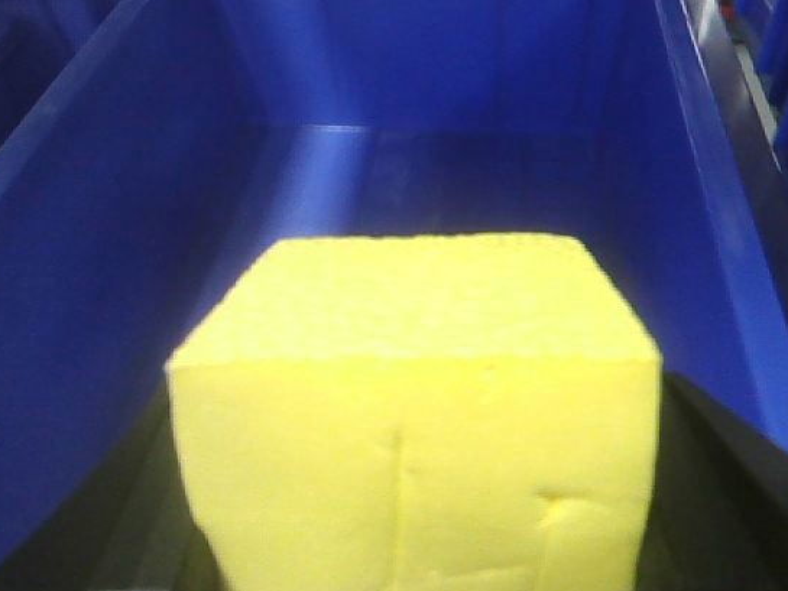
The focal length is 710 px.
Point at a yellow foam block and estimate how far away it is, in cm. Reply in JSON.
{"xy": [420, 398], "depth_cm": 7.6}
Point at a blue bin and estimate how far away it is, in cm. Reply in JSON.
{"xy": [435, 38], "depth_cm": 56.4}
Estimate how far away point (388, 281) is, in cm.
9.4
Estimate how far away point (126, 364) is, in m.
0.437
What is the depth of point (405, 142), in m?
0.612
